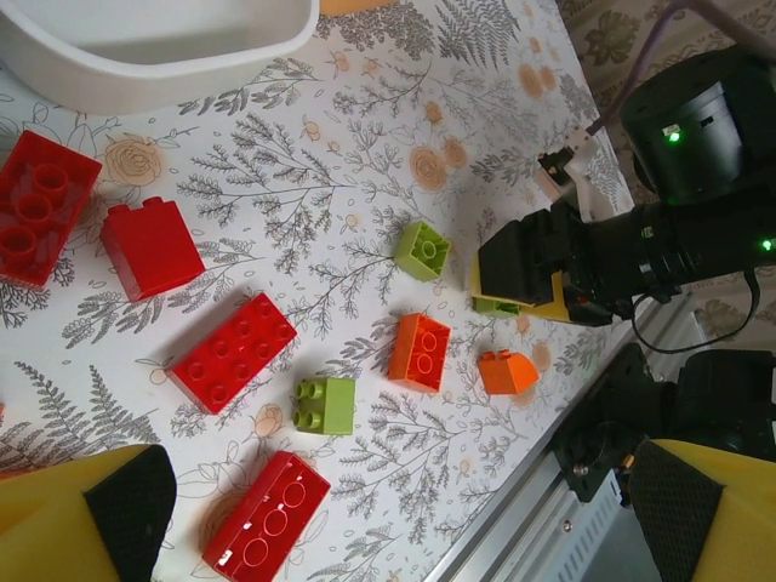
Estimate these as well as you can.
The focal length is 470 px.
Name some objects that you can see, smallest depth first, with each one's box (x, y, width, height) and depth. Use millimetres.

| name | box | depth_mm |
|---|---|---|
| red toy brick | [0, 131, 102, 155] | 209 |
| red toy brick | [101, 198, 104, 103] | 221 |
| red toy brick | [202, 451, 128, 131] | 233 |
| red toy brick | [169, 293, 127, 122] | 241 |
| white plastic bin | [0, 0, 319, 115] | 249 |
| green toy brick | [293, 378, 62, 57] | 261 |
| orange toy brick | [388, 313, 63, 80] | 319 |
| green toy brick | [394, 221, 57, 60] | 343 |
| orange toy brick | [478, 350, 62, 45] | 368 |

